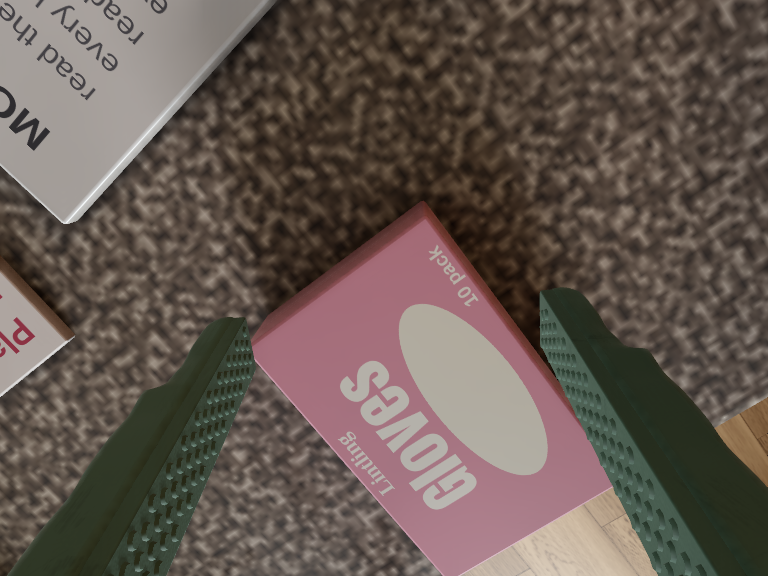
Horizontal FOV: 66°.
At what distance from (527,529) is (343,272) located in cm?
13.6

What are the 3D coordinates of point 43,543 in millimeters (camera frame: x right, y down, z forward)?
(-51, 38, 90)

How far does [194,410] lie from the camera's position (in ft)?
0.40

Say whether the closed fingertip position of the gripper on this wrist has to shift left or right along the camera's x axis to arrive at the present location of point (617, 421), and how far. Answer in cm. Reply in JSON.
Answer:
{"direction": "right", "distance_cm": 3.9}

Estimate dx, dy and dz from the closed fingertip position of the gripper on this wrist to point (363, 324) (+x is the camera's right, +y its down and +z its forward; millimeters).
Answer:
(-11, 2, 65)

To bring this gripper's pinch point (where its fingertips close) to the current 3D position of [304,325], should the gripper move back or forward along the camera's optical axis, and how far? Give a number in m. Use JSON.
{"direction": "forward", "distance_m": 0.066}

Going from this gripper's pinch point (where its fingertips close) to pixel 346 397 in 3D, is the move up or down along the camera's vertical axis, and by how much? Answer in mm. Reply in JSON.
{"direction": "down", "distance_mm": 32}

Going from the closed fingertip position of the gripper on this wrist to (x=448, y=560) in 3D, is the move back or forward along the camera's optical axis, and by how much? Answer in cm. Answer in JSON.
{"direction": "forward", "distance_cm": 9.5}

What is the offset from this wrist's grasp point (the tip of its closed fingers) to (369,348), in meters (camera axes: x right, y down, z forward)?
(-0.008, 0.012, 0.067)

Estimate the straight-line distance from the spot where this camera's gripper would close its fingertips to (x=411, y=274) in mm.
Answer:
61

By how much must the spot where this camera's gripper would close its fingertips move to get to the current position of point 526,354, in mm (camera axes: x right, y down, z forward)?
(53, 14, 66)

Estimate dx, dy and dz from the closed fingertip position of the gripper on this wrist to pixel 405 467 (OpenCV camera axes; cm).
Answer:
(0.6, 6.3, 8.2)

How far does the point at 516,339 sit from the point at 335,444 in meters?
0.09

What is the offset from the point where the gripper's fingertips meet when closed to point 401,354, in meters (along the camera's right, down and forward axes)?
(0.004, 0.014, 0.068)

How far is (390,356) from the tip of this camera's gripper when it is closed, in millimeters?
70

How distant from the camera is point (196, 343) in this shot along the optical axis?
15.3 cm

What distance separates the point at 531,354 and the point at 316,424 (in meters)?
0.09

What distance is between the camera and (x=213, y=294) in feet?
0.90

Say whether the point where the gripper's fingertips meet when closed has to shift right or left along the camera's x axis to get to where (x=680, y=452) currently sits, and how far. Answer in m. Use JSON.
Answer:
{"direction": "right", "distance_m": 0.044}

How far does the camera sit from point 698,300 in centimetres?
26.6
